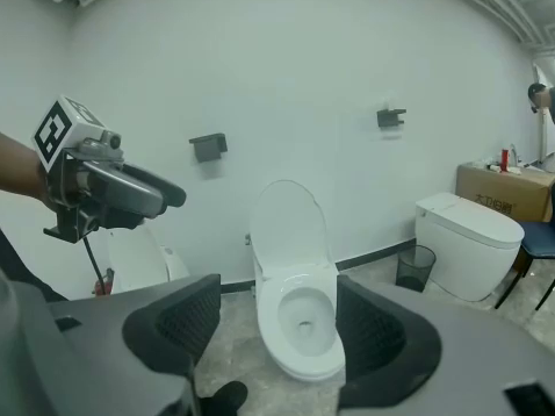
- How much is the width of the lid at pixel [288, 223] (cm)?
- 33.8cm
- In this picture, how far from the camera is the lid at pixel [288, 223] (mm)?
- 796mm
